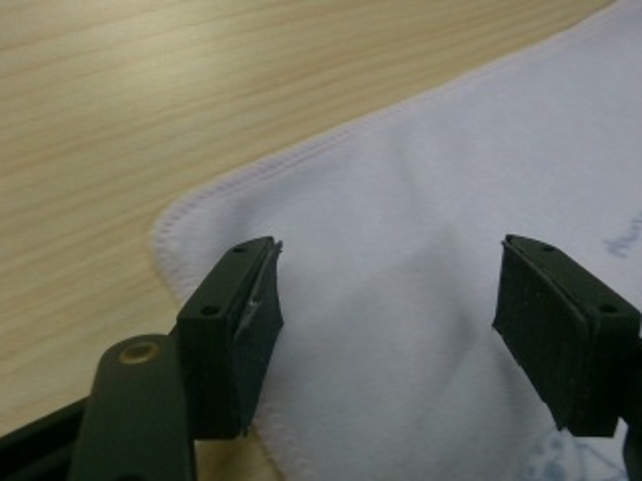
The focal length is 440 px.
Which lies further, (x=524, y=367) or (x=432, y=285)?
(x=432, y=285)

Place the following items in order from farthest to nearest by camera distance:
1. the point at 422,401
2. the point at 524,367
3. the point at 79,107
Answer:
the point at 79,107, the point at 422,401, the point at 524,367

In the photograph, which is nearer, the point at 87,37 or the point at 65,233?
the point at 65,233

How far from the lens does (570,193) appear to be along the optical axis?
0.150 m

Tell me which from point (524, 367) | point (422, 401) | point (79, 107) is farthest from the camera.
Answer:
point (79, 107)

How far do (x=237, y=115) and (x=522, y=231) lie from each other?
0.101 meters

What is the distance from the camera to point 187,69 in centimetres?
15.3

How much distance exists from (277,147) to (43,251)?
7.1 cm

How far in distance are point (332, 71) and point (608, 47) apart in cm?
14.3

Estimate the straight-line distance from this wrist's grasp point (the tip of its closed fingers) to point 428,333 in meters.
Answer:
0.022

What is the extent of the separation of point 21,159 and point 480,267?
13.6 cm

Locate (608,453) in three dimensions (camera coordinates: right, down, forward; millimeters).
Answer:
(63, 47, 90)

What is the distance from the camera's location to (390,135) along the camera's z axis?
151mm

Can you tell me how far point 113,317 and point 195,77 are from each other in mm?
86

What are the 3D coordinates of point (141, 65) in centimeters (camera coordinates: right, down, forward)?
(-6.0, -5.9, 15.1)

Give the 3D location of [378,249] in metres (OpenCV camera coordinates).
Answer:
(0.017, 0.003, 0.128)

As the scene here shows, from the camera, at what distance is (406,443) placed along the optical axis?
103mm

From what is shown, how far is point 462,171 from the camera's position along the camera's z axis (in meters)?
0.147

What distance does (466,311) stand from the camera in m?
0.122

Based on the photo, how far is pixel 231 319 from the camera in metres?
0.071

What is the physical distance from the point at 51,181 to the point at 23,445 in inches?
3.24

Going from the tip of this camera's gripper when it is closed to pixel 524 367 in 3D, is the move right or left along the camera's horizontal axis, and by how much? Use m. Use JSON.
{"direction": "right", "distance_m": 0.025}

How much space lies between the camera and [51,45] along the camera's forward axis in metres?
0.149

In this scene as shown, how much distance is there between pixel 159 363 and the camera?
6.5cm

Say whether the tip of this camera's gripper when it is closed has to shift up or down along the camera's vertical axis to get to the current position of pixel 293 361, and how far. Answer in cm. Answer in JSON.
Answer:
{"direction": "down", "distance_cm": 2.3}

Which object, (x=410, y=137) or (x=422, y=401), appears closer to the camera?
(x=422, y=401)

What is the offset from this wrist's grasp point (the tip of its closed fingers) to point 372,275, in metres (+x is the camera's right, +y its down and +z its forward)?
(-0.002, 0.002, 0.011)
